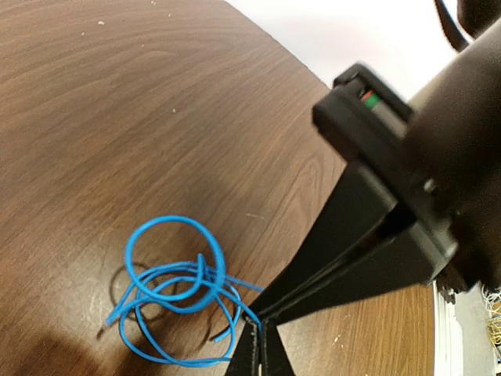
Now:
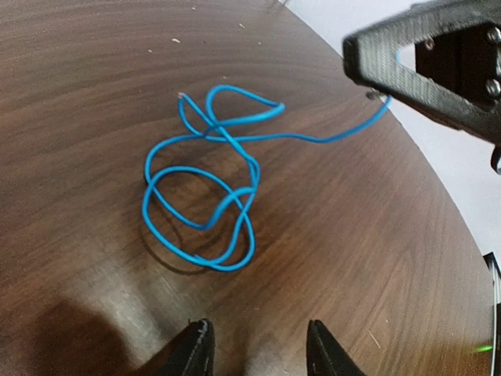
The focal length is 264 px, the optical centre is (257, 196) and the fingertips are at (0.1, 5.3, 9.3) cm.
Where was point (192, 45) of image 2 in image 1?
[114, 24]
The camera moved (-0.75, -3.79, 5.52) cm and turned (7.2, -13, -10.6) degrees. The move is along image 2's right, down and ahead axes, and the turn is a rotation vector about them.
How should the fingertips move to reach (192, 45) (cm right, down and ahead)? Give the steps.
Same point in image 1: (114, 24)
Lens distortion: too large to triangulate
Depth: about 18.9 cm
Right of the camera: about -5.3 cm
Down from the camera: about -12.4 cm
From the fingertips = (right, down, depth) - fingertips = (-5.3, -12.4, 18.9) - (0.1, 5.3, 9.3) = (-5.4, -17.7, 9.6) cm
Is that point where the fingertips would close? no
